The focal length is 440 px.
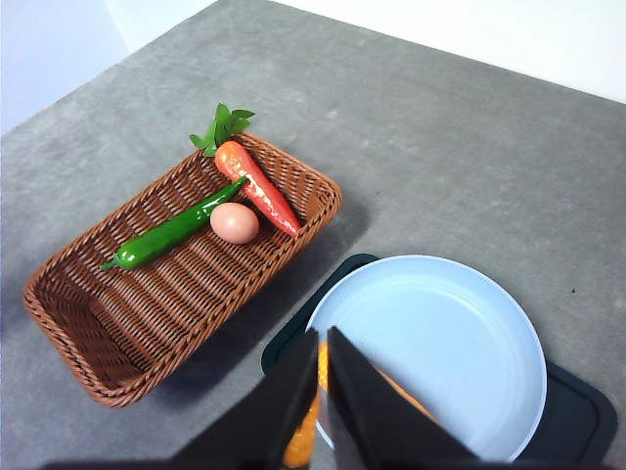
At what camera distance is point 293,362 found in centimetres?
9.6

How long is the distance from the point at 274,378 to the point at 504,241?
42.8 centimetres

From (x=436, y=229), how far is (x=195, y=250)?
0.892 feet

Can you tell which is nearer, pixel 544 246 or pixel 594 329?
pixel 594 329

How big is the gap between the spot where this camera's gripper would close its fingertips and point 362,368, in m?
0.03

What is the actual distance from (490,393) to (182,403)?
0.27m

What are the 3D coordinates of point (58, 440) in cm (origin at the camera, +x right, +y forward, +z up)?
(-23.9, 40.2, -18.8)

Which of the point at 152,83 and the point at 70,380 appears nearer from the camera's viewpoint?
the point at 70,380

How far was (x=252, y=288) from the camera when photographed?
397mm

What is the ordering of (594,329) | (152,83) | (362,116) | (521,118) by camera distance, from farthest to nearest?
(152,83), (362,116), (521,118), (594,329)

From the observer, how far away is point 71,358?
1.236 feet

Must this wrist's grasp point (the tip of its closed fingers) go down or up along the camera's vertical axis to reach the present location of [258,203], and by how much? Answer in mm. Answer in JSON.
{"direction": "up", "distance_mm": 63}

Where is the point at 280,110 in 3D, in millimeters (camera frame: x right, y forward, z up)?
(-60, 657, 184)

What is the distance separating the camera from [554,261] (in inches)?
17.46

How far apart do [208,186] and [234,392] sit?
246 millimetres

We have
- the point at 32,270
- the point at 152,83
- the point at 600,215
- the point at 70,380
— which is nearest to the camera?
the point at 70,380

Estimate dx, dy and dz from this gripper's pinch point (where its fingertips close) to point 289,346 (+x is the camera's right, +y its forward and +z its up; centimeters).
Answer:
(-3.1, 29.7, -7.8)

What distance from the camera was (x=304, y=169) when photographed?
478 mm

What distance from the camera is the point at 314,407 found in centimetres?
10.3

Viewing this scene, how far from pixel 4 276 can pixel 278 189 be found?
34.4 centimetres

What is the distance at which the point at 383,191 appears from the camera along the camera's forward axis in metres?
0.53

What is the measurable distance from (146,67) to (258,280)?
57.0 cm

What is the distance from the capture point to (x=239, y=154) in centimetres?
50.1

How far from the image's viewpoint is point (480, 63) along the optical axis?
2.157ft

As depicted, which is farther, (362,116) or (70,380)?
(362,116)

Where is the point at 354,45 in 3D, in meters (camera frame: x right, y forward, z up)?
(0.056, 0.736, 0.313)

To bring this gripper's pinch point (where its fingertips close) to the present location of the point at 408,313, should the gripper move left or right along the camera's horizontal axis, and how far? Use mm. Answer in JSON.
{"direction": "right", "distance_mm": 83}
